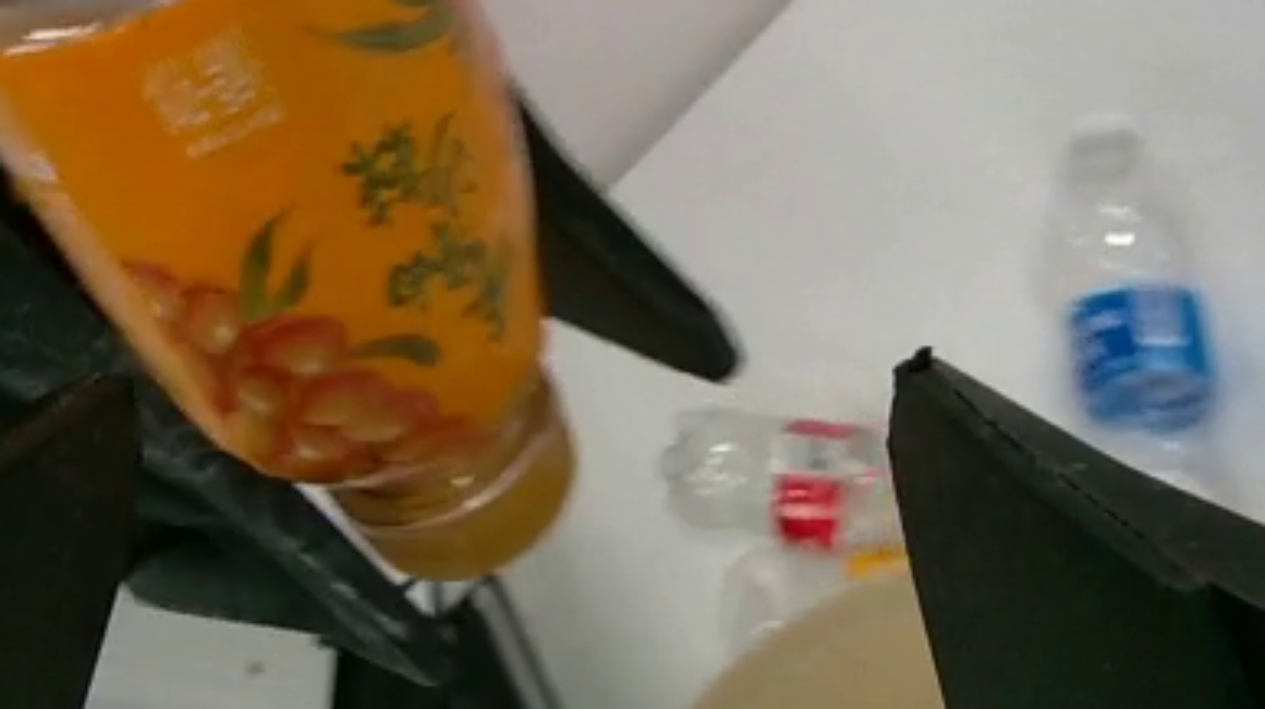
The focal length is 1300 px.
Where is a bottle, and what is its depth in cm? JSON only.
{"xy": [795, 478], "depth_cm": 60.3}
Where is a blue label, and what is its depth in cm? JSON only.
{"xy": [1145, 370], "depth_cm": 51.6}
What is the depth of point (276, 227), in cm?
14.4
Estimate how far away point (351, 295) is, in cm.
15.2
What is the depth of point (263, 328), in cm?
15.0
